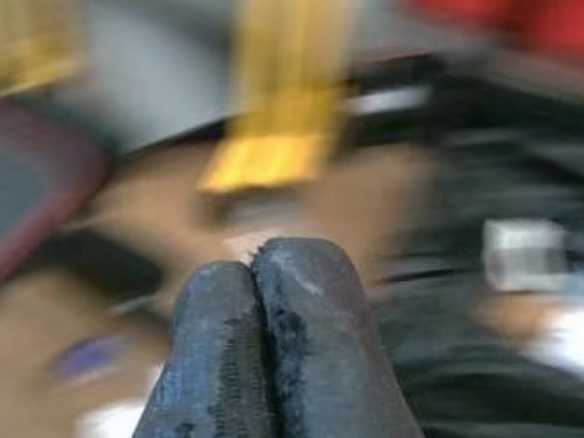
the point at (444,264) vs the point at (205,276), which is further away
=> the point at (444,264)
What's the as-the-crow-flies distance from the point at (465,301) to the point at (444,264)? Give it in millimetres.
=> around 48 millimeters
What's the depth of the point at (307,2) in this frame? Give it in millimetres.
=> around 1015 millimeters
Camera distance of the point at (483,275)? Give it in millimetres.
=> around 928 millimeters
